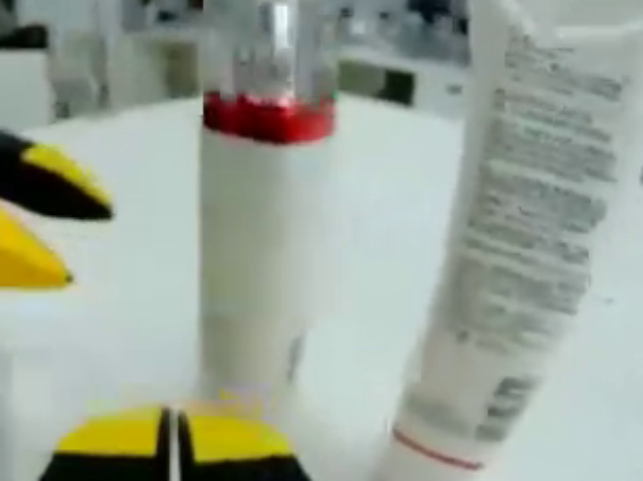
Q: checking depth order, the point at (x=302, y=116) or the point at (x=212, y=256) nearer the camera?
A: The point at (x=302, y=116) is nearer the lens.
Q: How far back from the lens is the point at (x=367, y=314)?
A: 26.4 centimetres.
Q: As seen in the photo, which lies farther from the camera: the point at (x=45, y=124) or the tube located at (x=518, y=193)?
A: The point at (x=45, y=124).
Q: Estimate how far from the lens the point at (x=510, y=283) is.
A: That's 11.1 centimetres.
